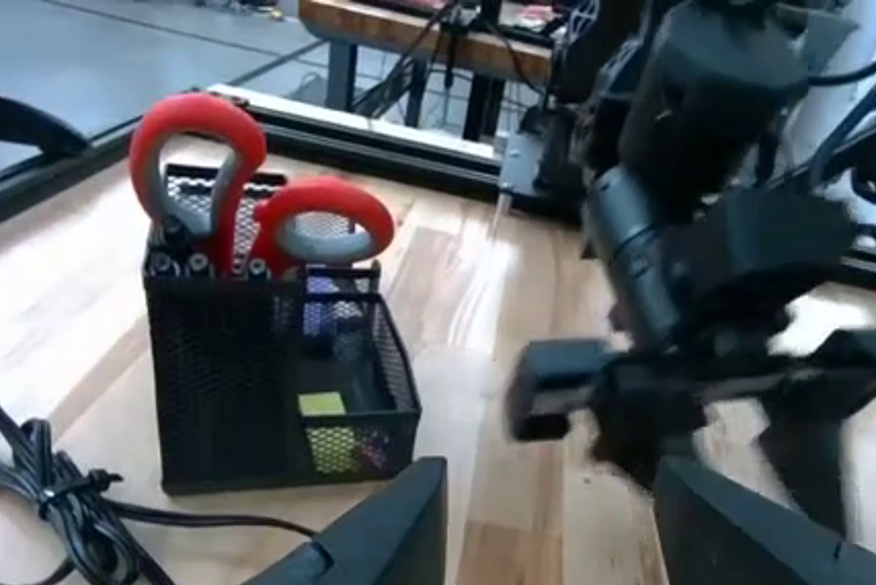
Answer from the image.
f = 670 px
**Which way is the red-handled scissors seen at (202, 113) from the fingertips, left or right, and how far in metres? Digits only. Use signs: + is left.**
0.095

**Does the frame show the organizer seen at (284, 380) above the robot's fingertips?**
yes

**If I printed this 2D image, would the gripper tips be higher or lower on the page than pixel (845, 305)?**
lower

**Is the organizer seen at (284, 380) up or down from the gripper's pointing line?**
down

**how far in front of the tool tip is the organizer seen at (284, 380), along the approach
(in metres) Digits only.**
0.143

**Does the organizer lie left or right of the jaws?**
left

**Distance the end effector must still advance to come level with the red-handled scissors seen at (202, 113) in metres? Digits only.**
0.104

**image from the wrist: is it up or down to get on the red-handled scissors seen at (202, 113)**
up

